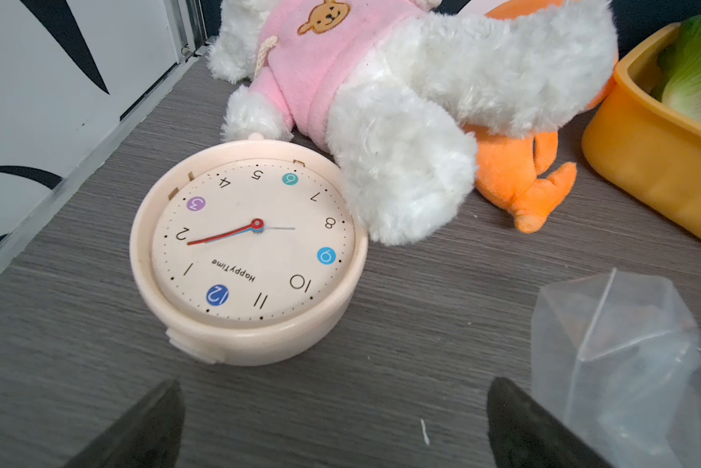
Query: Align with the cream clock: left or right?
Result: left
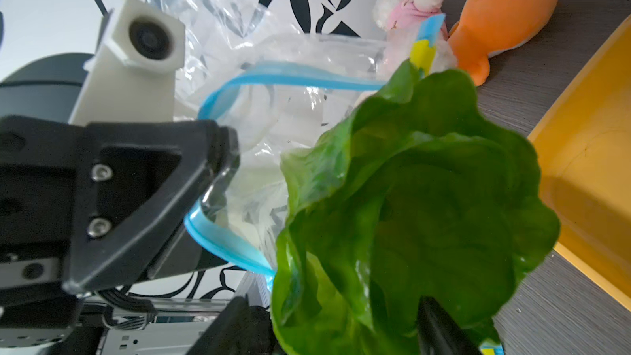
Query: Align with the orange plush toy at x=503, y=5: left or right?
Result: right
